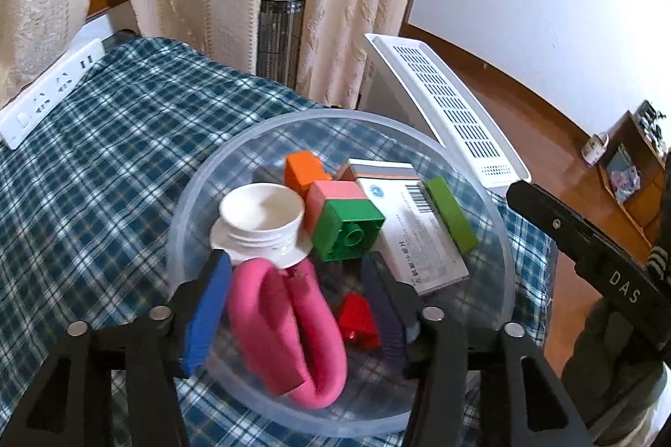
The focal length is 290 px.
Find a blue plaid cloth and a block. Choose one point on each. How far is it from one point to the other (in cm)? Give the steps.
Blue plaid cloth: at (53, 238), depth: about 17.4 cm
Block: at (347, 229), depth: about 16.1 cm
Offset in the image plane: about 22.4 cm
Depth offset = 17.4 - 16.1 = 1.3 cm
Distance = sqrt(offset in the image plane^2 + depth offset^2) = sqrt(22.4^2 + 1.3^2) = 22.4 cm
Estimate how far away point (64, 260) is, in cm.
16.5
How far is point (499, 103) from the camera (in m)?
1.76
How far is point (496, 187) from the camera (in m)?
0.42
